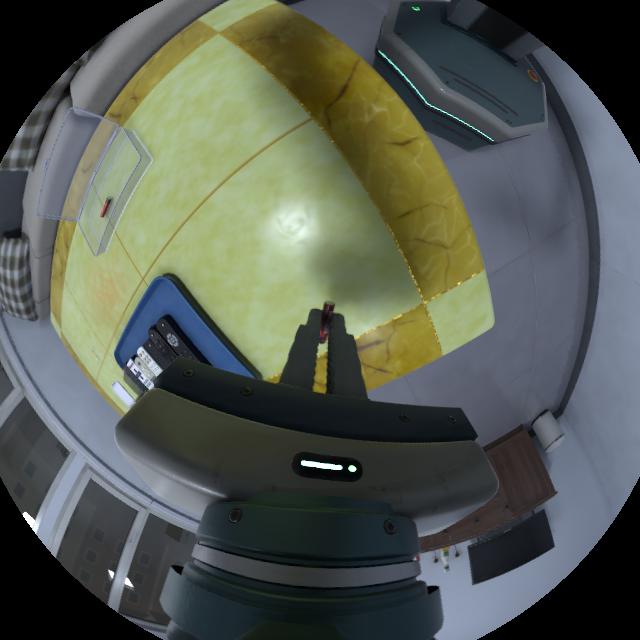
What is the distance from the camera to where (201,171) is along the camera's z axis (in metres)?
0.20

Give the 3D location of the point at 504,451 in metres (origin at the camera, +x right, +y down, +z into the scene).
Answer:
(1.582, 1.128, 1.100)

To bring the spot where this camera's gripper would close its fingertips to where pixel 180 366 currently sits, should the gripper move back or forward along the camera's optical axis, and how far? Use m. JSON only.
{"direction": "back", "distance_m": 0.138}

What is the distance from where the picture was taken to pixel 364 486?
4.3 centimetres

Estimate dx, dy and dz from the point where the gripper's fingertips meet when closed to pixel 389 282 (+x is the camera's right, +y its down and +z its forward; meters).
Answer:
(0.084, -0.050, 0.056)

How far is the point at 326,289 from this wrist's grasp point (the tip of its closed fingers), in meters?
0.08

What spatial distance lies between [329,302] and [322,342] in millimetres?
42

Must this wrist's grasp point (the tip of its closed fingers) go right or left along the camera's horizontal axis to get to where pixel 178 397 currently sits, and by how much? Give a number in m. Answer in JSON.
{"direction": "left", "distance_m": 0.051}

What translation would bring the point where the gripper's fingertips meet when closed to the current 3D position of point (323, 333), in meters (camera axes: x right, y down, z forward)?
(-0.002, 0.011, -0.002)

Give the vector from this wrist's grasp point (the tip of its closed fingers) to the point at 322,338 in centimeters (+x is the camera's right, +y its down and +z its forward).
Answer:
(-0.3, 1.6, 0.1)

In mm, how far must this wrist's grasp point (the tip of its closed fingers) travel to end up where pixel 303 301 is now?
86

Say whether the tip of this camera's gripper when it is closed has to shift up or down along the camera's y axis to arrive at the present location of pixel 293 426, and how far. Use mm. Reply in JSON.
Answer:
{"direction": "down", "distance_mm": 30}

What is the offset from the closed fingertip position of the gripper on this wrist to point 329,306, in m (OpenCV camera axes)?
(0.003, -0.014, -0.016)

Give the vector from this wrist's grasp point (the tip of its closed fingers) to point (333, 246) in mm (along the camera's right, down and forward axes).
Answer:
(11, -91, 40)

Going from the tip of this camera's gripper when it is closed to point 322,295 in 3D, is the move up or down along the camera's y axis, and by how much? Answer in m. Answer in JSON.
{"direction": "up", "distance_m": 0.034}

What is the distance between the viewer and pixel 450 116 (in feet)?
1.00

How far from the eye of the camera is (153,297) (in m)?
0.29

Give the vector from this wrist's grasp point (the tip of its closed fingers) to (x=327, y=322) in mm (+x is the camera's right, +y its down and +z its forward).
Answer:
(2, 0, -8)
